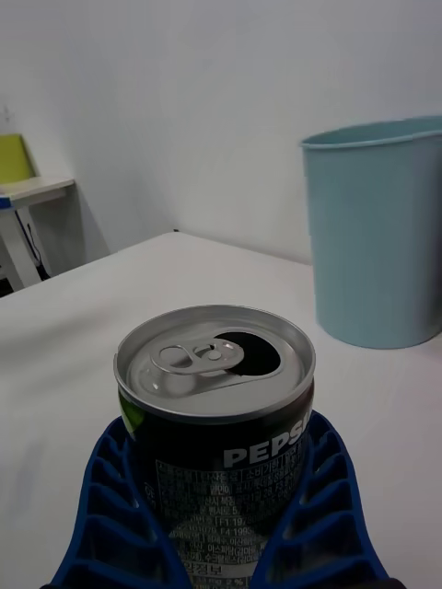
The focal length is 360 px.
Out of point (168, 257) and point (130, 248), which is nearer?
point (168, 257)

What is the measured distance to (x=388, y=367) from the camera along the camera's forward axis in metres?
0.382

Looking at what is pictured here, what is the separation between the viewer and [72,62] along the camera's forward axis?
106.6cm

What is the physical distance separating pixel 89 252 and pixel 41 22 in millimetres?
921

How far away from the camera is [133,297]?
25.42 inches

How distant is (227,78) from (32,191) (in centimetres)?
113.3

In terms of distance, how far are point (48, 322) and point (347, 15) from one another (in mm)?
615

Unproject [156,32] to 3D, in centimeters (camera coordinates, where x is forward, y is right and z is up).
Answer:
(71.3, -12.2, 52.8)

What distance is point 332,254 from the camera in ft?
1.278

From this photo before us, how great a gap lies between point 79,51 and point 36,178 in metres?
1.033

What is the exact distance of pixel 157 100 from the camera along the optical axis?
0.808m

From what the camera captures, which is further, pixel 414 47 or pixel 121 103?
pixel 121 103

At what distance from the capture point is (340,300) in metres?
0.410

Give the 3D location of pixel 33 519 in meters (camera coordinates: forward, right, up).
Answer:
(0.295, -0.151, -0.184)

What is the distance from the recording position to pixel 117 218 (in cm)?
129.6

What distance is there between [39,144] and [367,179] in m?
1.788

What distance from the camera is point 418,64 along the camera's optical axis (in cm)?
39.2

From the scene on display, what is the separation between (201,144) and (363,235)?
501 mm

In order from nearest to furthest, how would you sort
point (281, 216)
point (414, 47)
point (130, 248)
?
point (414, 47) → point (281, 216) → point (130, 248)

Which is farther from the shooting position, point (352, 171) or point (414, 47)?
point (414, 47)

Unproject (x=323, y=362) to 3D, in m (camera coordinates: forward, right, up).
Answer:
(0.407, 0.120, -0.073)

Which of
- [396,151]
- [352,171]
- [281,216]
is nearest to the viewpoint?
[396,151]

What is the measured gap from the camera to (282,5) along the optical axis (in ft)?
1.588
